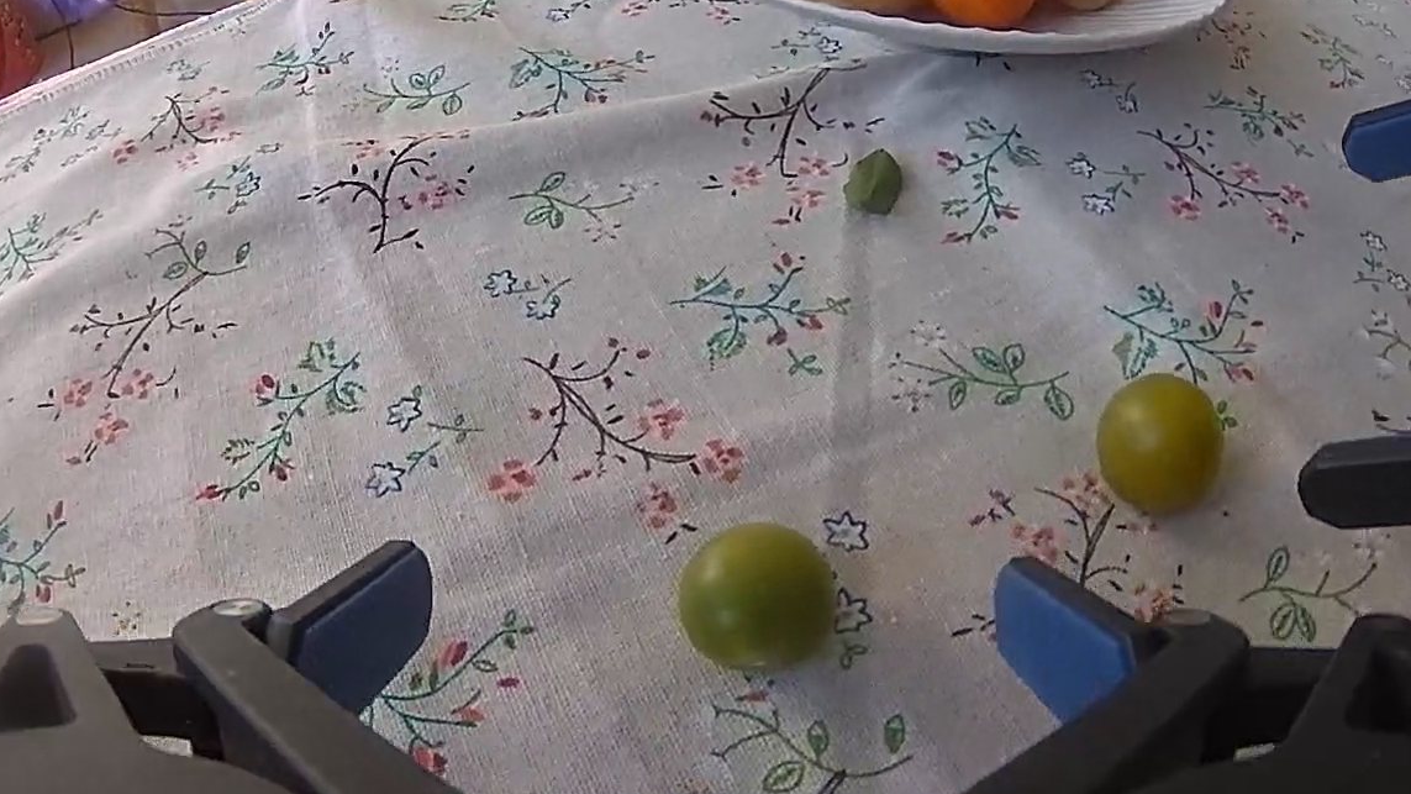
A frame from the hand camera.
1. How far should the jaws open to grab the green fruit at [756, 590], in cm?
The width across the green fruit at [756, 590] works out to 2.8 cm.
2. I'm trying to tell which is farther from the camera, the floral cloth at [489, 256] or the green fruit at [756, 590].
As for the floral cloth at [489, 256] and the green fruit at [756, 590], the farther away is the floral cloth.
